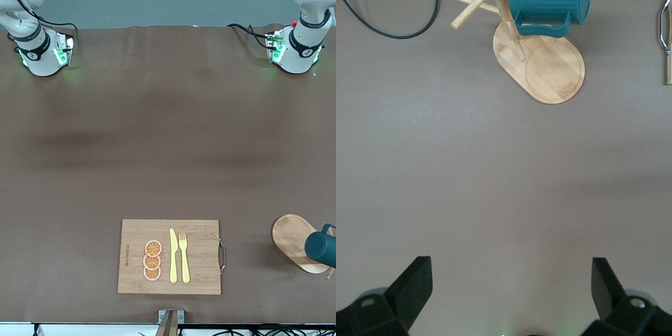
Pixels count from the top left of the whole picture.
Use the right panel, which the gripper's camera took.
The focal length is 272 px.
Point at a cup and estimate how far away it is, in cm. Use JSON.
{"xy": [551, 14], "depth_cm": 36.6}
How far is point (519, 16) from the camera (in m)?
0.375
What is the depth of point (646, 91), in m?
0.600
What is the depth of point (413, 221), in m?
0.654
